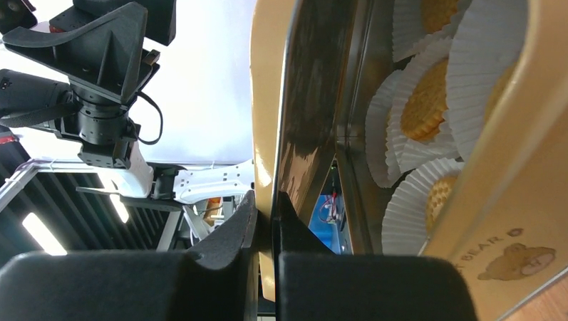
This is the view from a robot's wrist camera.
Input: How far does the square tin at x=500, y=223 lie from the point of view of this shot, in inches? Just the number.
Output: 3.5
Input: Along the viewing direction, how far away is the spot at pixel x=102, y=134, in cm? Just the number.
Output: 36.1
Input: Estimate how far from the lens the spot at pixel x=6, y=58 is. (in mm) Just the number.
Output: 653
